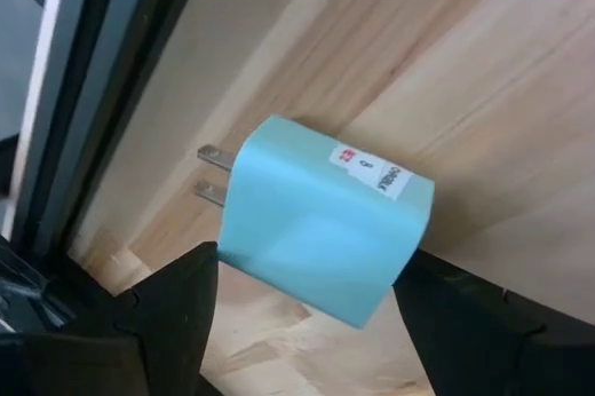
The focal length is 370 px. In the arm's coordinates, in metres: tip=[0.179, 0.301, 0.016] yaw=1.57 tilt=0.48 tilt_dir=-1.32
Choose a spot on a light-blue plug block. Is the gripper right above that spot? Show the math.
Light-blue plug block: pixel (322, 218)
Going straight down, the gripper lands at: (307, 258)
Offset right in the image ≈ 0.008 m
Offset up in the image ≈ 0.023 m
Image right, in the arm's axes = (cos(yaw), sin(yaw)) = (cos(1.57), sin(1.57)) = (0.001, 1.000)
Image up, in the arm's axes = (-sin(yaw), cos(yaw)) = (-1.000, 0.001)
Move = offset right · image right + offset up · image up = 0.008 · (0.001, 1.000) + 0.023 · (-1.000, 0.001) = (-0.023, 0.008) m
Target = tip + move = (0.179, 0.301) + (-0.023, 0.008) = (0.156, 0.309) m
Length of the move = √((-0.023)² + 0.008²) = 0.024 m
Lined up (within 0.02 m)? 0.024 ≥ 0.02, so no
